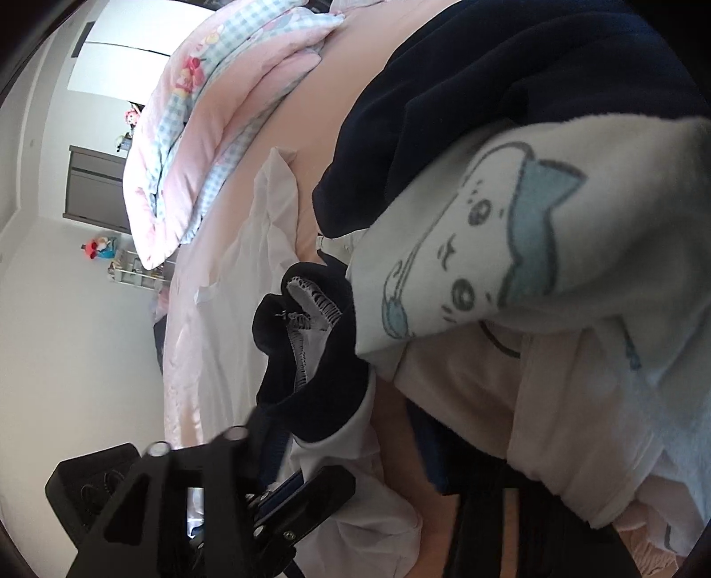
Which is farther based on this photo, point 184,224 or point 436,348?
point 184,224

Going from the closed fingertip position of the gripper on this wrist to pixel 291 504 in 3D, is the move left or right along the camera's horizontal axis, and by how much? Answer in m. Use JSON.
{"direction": "left", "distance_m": 0.027}

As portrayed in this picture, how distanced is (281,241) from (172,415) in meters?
0.801

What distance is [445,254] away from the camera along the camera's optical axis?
4.1 cm

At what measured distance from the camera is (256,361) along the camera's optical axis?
22.6 centimetres

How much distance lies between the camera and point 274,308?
139mm

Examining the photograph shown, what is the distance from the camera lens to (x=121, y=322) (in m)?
1.808

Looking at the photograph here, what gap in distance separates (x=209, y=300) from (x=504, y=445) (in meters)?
0.489

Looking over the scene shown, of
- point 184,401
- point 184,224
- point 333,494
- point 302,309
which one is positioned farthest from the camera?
point 184,224

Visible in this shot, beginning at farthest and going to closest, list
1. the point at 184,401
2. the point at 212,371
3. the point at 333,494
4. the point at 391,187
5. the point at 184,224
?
1. the point at 184,224
2. the point at 184,401
3. the point at 212,371
4. the point at 333,494
5. the point at 391,187

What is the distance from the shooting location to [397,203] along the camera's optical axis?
6.4cm

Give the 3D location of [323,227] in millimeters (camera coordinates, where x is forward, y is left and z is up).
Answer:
(100, 12, 31)

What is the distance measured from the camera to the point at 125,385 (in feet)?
5.184

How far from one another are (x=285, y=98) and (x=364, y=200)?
0.645m

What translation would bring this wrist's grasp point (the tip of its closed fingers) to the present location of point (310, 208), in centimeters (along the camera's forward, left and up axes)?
(11.6, 4.3, 13.2)

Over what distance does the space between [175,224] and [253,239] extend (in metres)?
0.620

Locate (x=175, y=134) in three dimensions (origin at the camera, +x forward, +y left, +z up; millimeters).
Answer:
(501, 477, 464)

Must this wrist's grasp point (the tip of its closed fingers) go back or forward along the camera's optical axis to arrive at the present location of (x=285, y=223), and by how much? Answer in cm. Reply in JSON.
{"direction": "forward", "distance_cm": 12.3}

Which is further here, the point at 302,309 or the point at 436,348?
the point at 302,309

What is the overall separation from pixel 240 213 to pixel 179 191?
0.349 meters

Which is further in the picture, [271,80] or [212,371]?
[271,80]

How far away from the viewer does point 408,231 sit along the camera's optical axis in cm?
6.0

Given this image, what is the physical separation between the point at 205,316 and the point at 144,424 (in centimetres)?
199.0

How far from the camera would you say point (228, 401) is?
289 millimetres

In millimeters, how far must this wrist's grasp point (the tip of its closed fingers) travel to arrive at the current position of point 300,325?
40

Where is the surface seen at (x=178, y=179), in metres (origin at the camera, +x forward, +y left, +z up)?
(0.559, 0.467, 0.345)

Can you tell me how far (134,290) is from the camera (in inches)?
80.38
